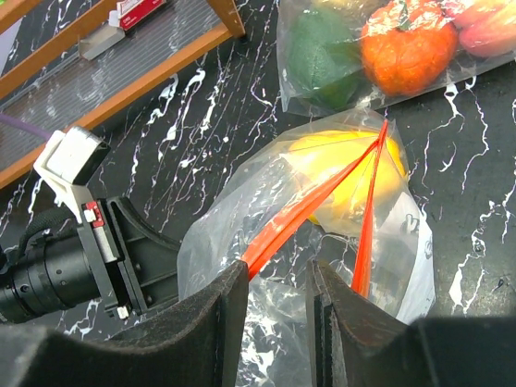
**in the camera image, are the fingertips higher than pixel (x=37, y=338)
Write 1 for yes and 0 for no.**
1

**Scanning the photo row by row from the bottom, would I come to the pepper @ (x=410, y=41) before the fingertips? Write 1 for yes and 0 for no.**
0

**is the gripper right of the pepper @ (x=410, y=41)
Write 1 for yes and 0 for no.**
0

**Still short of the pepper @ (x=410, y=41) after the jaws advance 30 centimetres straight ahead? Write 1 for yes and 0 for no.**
0

